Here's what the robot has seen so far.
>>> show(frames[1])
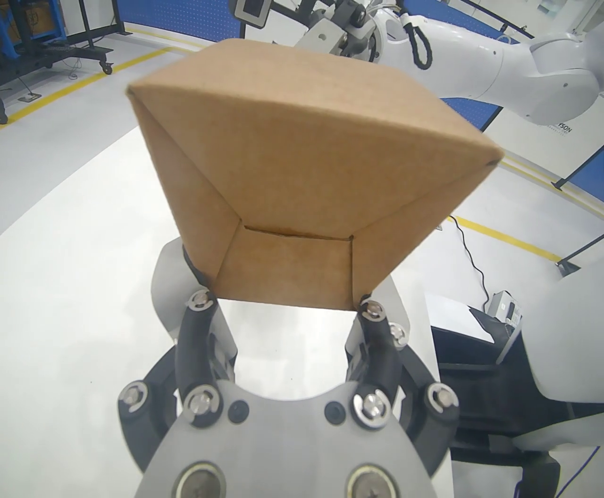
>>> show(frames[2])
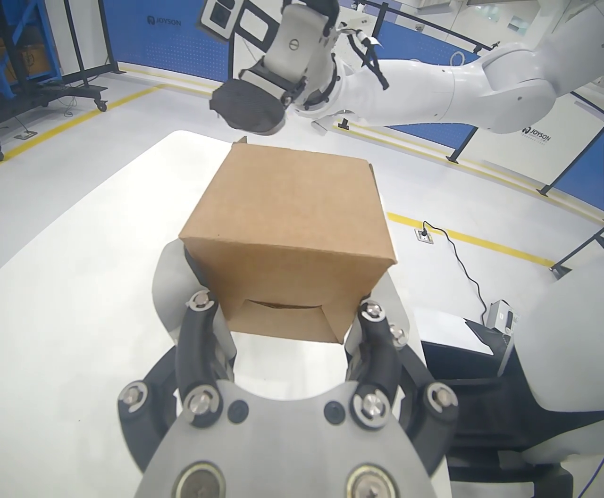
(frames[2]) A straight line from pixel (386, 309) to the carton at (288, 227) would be 2 inches long.
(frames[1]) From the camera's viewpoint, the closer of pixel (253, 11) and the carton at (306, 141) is the carton at (306, 141).
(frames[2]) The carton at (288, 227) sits 3 inches from the camera.
